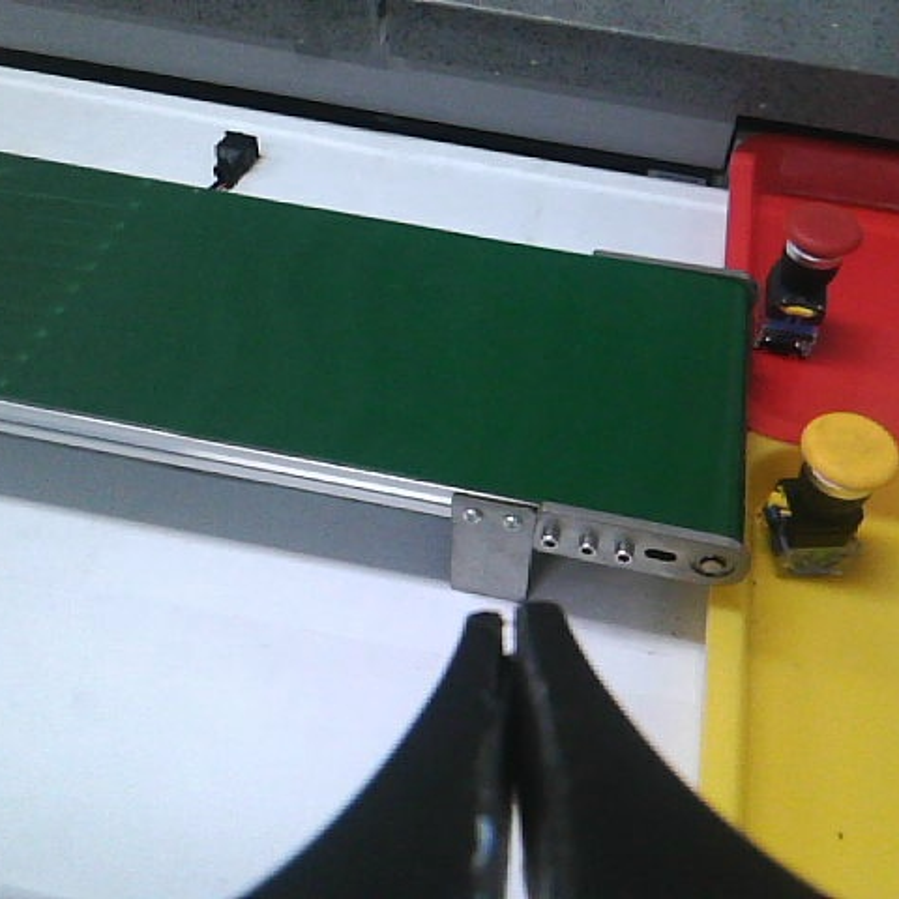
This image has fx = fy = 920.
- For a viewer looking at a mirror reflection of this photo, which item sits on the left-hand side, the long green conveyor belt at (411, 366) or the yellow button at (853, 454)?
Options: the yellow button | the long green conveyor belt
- the yellow button
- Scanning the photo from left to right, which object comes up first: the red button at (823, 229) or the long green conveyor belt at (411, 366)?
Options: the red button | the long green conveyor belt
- the long green conveyor belt
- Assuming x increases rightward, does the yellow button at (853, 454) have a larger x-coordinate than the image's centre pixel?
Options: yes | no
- yes
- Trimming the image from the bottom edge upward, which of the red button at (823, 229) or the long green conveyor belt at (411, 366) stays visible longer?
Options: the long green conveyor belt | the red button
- the red button
